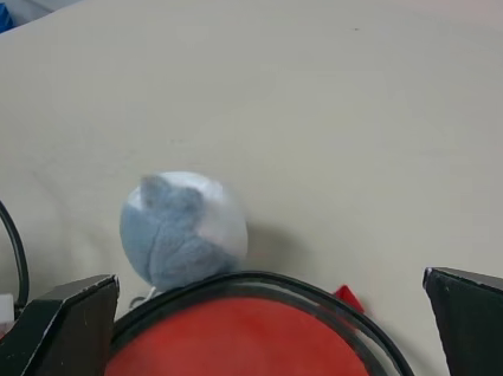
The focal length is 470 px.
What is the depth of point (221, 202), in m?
0.27
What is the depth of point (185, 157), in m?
0.39
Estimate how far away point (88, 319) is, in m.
0.08
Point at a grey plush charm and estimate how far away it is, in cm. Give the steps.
Location: (184, 234)
Opposite edges: (122, 244), (240, 207)
Span in pixels = √((240 − 122)² + (244 − 207)²) = 124 px
Actual span ≈ 7.2 cm
Distance = focal length × actual span ÷ span in pixels = 470 × 7.2 ÷ 124 = 27.3 cm
